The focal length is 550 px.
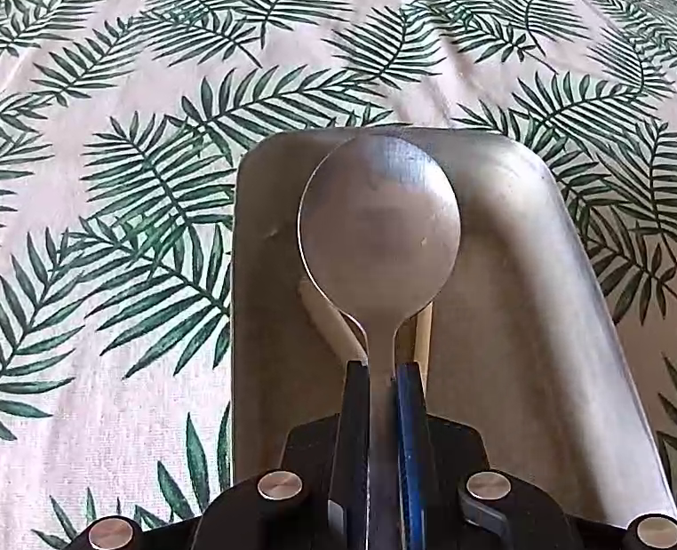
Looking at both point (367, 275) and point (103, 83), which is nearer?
point (367, 275)

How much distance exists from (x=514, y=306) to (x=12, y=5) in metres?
0.464

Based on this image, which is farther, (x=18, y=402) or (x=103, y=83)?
(x=103, y=83)

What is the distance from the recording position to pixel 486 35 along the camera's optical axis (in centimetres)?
37.0

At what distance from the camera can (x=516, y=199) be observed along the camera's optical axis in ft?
0.733

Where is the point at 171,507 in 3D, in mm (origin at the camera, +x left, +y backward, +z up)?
(59, -173, -81)

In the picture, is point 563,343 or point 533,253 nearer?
point 563,343

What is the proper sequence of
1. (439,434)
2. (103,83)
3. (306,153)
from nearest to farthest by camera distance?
1. (439,434)
2. (306,153)
3. (103,83)

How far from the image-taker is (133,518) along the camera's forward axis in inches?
6.65

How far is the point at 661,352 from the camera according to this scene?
0.717 feet

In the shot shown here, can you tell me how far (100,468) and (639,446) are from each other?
0.598 ft

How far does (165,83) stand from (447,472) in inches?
11.64

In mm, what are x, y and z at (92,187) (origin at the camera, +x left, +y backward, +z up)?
(125, -256, 42)

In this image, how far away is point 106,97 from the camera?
0.300 metres

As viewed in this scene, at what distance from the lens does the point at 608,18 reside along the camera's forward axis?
41.9 cm

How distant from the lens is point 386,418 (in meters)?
0.115

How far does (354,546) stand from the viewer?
0.074m

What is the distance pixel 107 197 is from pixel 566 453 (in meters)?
0.236

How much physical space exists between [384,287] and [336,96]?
199 mm

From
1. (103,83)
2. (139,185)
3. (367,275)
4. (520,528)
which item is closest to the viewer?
(520,528)

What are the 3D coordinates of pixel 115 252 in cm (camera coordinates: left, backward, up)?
(10.2, -23.4, 0.9)

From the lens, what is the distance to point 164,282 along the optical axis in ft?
0.745
